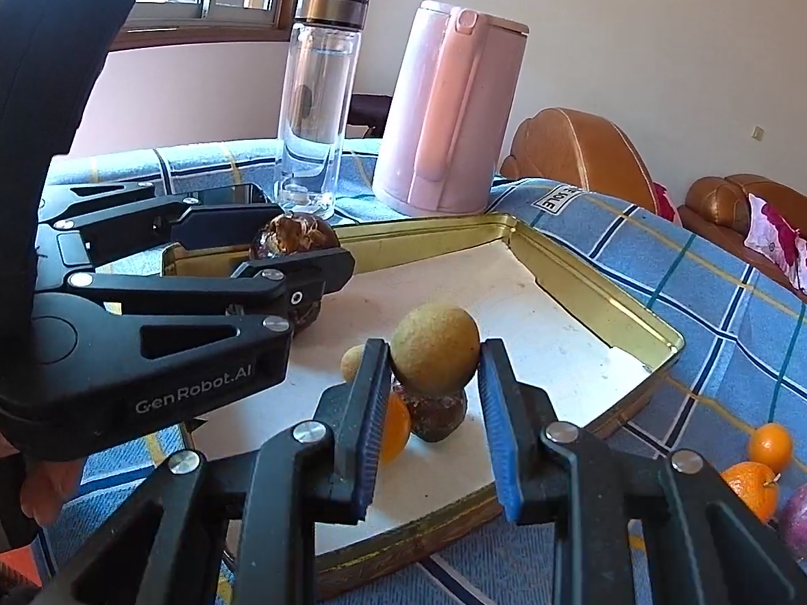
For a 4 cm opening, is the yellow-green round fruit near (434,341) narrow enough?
yes
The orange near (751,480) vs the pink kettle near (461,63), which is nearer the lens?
The orange is nearer the lens.
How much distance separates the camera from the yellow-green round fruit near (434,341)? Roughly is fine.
The depth is 4 in.
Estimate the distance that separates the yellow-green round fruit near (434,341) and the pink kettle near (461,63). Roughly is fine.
Just about 11 in.
